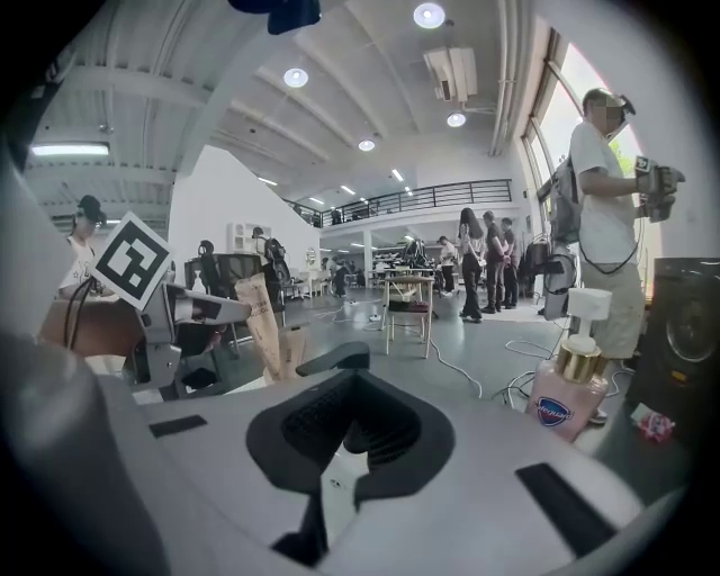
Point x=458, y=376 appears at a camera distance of 104 cm.
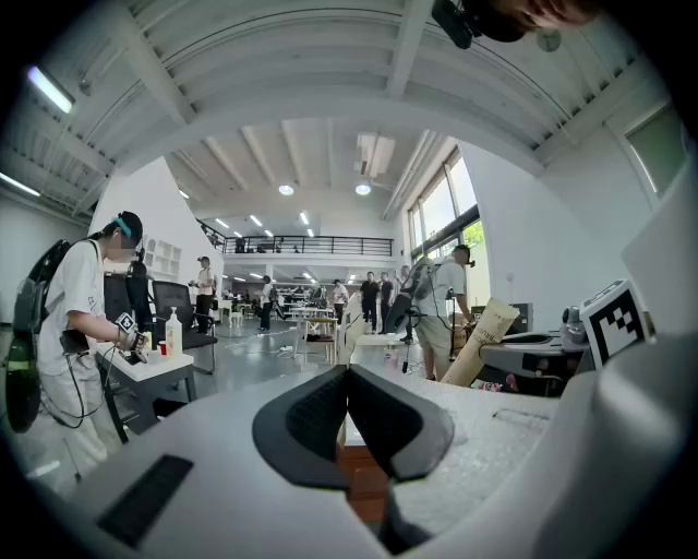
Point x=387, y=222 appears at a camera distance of 677 cm.
